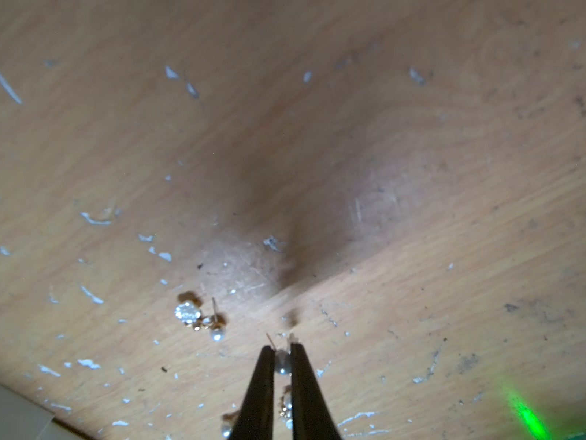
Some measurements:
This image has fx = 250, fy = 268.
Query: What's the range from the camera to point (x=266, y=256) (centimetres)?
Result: Approx. 10.4 cm
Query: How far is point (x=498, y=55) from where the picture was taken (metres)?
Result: Approx. 0.082 m
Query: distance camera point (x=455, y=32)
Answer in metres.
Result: Approx. 0.078 m
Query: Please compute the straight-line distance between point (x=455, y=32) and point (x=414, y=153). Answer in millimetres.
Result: Approx. 34 mm
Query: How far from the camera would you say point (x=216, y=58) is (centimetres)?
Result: Approx. 7.6 cm
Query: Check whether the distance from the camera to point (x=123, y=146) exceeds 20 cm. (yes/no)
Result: No
